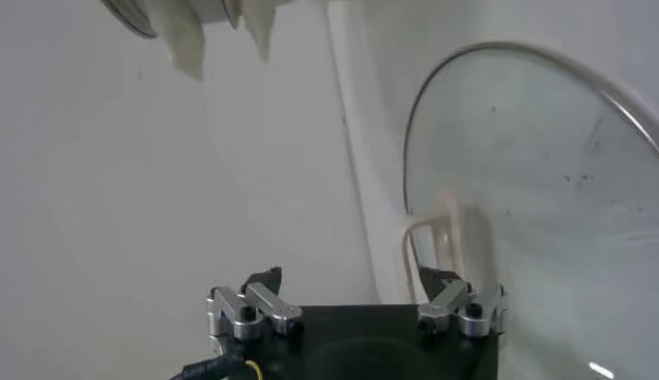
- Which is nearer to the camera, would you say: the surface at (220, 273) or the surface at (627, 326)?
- The surface at (627, 326).
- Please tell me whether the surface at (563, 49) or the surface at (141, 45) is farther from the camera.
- The surface at (141, 45).
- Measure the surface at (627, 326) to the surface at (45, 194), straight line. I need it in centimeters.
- 71.4 centimeters.
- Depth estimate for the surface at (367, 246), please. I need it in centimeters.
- 64.4 centimeters.
